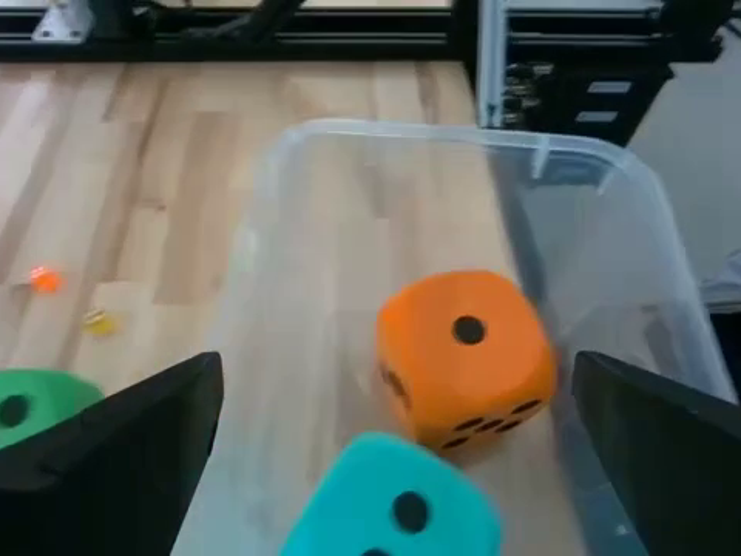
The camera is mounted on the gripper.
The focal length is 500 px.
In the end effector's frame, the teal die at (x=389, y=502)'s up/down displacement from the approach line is 10.5 centimetres down.
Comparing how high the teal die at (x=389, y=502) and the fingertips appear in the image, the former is lower.
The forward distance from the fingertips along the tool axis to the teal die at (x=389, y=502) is 7.1 centimetres.
